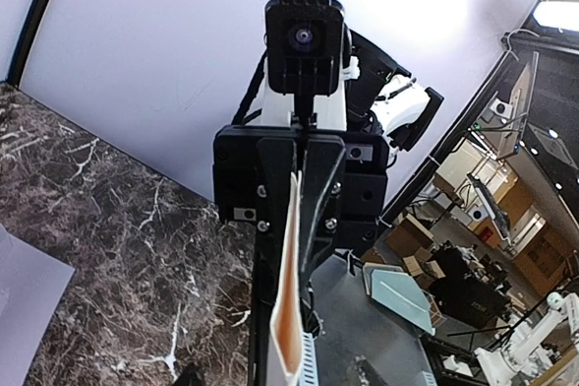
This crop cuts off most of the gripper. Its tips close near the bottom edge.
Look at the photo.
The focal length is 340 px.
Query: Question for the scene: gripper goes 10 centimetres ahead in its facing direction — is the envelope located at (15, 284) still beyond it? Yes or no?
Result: Yes
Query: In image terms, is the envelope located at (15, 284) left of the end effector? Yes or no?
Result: Yes
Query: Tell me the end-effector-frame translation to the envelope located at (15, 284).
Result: 30.8 centimetres to the left, 13.6 centimetres down, 18.0 centimetres forward
